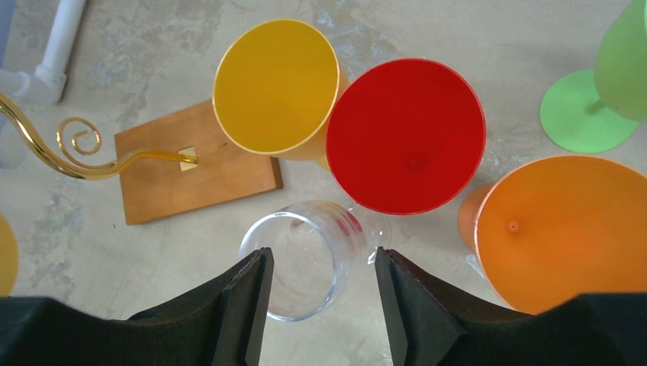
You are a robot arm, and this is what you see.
Operator: How far is the spot at [55, 19] from where the picture was taken in millimetres?
Robot: ~454 millimetres
Operator: How far is the spot at [85, 241] from where the picture was taken in millimetres?
Robot: ~457 millimetres
Operator: How far is the spot at [508, 155] from where the picture was taken in millimetres?
Robot: ~307 millimetres
Operator: How far is the spot at [107, 104] from where the picture was taken in millimetres?
Robot: ~455 millimetres
Operator: How far is the spot at [474, 95] from where the picture was taken in millimetres?
Robot: ~162 millimetres
